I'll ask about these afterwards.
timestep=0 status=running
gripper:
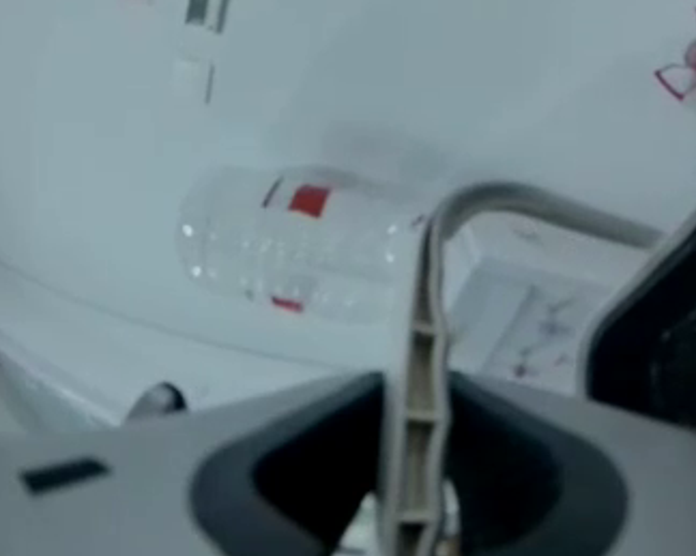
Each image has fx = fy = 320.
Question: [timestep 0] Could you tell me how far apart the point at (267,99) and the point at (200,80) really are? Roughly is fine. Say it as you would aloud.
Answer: Sixteen centimetres.

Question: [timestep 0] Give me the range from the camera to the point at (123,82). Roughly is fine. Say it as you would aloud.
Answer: Sixty-two centimetres.

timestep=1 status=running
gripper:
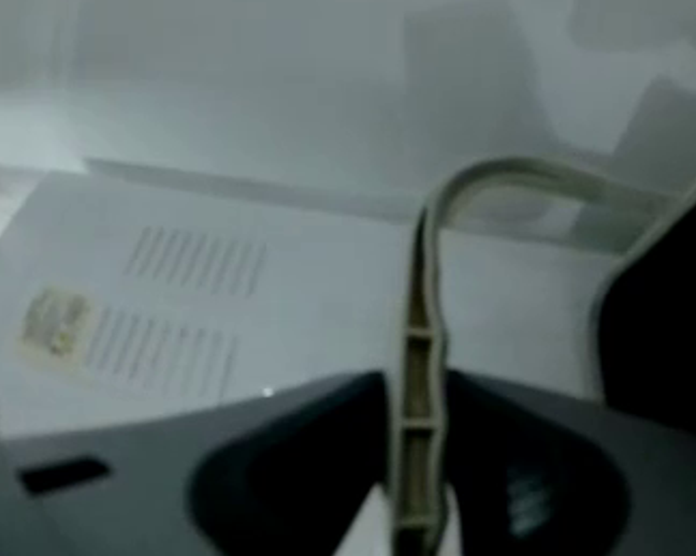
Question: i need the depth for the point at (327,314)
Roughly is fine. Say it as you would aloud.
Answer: Thirty centimetres.

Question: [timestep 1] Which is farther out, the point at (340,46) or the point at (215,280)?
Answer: The point at (215,280).

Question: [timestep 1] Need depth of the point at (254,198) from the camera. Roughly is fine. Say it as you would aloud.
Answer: Thirty-three centimetres.

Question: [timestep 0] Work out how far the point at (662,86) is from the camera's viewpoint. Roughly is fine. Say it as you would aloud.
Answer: Thirty-five centimetres.

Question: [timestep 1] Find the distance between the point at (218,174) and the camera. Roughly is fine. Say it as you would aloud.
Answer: Thirty-one centimetres.

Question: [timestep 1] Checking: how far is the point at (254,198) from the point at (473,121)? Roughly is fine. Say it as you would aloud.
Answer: Twenty-three centimetres.

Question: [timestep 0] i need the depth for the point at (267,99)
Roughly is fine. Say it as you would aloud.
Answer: Fifty-seven centimetres.

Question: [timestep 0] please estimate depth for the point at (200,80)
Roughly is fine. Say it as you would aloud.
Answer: Fifty-eight centimetres.

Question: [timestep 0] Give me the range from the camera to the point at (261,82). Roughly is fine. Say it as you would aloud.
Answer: Fifty-five centimetres.

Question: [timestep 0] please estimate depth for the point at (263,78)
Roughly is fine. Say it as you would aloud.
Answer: Fifty-five centimetres.

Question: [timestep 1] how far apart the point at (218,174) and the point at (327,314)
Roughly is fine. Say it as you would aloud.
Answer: Eighteen centimetres.

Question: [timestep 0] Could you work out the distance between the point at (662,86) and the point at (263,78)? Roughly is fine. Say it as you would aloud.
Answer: Seventy-six centimetres.

